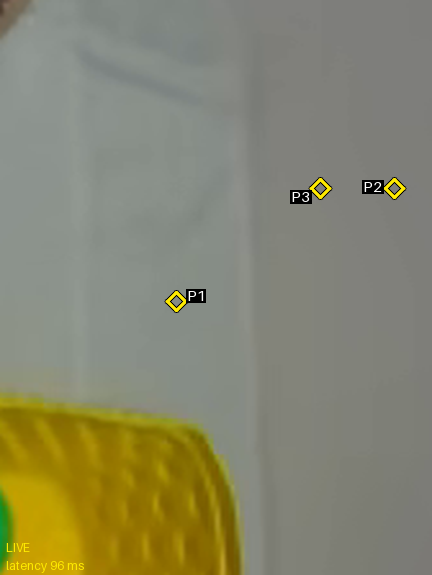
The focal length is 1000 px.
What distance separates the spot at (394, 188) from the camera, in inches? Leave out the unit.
27.2
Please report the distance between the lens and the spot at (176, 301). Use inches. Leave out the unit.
25.9
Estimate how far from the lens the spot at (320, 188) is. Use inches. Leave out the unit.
28.2
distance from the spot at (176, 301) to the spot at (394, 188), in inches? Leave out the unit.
6.8
